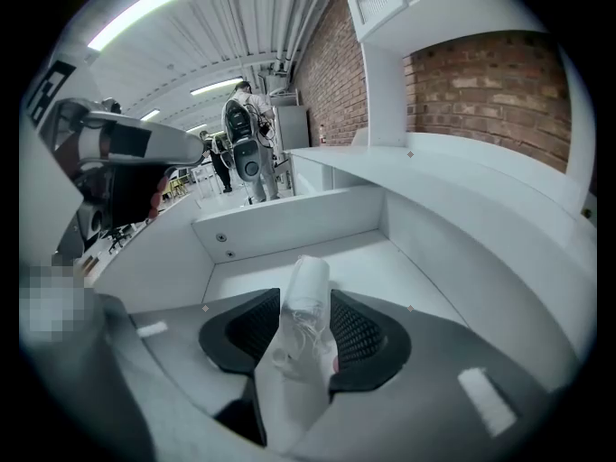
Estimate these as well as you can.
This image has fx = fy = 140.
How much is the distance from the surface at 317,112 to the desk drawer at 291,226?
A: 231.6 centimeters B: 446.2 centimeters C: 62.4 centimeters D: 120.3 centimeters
A
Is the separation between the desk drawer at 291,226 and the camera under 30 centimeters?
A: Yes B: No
A
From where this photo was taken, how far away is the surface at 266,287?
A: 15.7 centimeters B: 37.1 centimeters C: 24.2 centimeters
A
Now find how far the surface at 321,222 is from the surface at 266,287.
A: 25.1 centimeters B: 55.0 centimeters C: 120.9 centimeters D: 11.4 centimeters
D
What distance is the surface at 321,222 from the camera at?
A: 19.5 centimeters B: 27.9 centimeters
A
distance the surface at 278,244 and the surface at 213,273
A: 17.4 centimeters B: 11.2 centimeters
B
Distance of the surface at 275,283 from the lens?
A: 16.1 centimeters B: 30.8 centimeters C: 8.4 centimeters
A
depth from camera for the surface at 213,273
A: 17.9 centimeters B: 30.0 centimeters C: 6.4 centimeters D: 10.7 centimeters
A
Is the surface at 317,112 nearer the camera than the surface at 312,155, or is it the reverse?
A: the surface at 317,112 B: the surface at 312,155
B
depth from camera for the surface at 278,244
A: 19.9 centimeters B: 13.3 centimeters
A
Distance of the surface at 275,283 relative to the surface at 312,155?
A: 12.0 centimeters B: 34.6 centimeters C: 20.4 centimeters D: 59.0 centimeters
C
